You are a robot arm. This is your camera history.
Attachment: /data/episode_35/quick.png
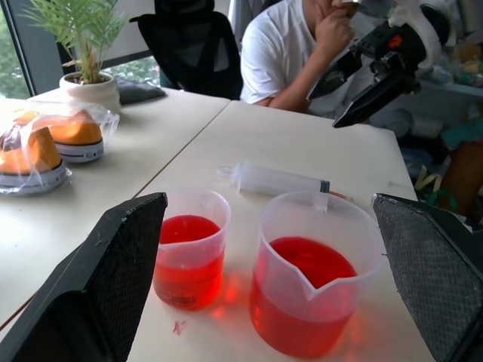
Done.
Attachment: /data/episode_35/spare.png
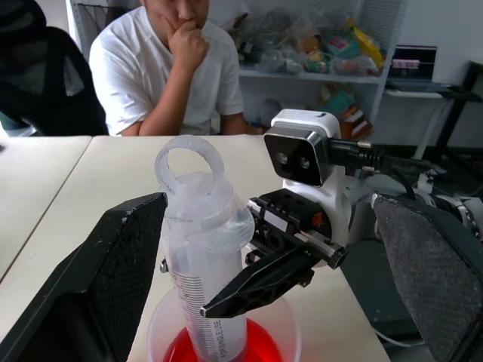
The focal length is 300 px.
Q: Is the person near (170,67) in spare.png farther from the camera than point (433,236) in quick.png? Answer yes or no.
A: yes
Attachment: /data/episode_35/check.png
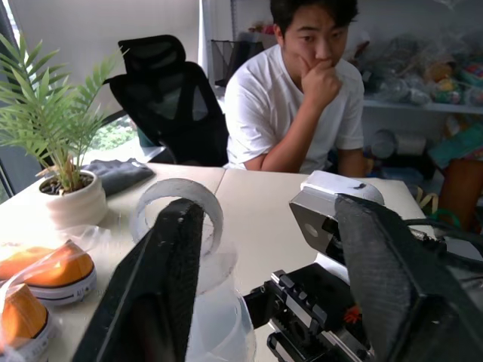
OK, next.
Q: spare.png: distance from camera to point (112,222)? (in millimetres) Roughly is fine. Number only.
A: 72
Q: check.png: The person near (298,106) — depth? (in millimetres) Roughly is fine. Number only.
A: 844
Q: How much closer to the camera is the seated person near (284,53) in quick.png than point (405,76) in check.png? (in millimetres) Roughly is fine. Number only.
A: 536
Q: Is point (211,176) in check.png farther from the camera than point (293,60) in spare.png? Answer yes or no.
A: no
